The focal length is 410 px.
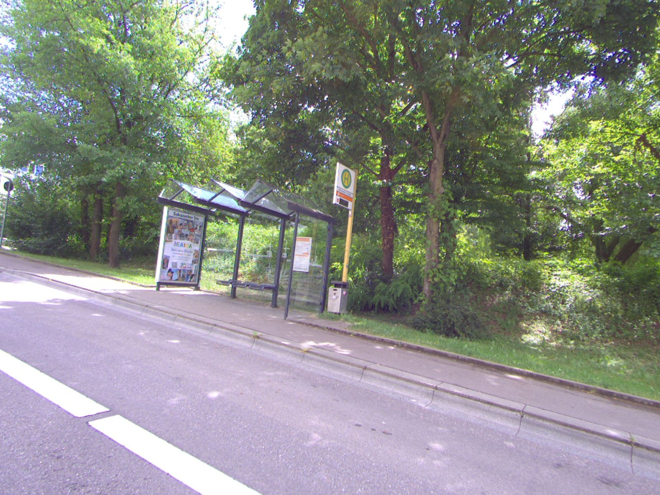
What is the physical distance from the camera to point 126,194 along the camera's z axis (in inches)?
688

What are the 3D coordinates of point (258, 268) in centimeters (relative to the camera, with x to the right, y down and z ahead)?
(-298, 86, 1720)

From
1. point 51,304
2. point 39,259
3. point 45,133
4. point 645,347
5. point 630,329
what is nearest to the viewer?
point 51,304

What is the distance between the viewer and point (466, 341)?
8747mm

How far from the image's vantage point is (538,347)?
9.25 m

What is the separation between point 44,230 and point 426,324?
17891mm

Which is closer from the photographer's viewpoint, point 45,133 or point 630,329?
point 630,329

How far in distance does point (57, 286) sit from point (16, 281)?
4.42 feet

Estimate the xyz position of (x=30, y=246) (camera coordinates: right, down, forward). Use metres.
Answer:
(-13.37, 0.00, 18.97)

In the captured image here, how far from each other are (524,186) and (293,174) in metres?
7.05

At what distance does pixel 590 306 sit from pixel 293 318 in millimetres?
8303

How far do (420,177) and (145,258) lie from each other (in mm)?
14406

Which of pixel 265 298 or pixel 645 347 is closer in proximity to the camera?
pixel 645 347

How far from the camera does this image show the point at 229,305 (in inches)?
401

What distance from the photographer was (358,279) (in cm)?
1316

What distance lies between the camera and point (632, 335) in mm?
9389

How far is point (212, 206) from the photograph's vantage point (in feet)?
35.1

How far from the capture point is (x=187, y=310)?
8.29 meters

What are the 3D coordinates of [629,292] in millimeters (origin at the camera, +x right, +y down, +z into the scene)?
(8943, 1287, 11681)

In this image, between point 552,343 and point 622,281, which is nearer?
point 552,343

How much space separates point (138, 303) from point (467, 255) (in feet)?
39.1

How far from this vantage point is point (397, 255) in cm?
1622

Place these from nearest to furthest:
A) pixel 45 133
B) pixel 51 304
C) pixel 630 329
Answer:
pixel 51 304, pixel 630 329, pixel 45 133
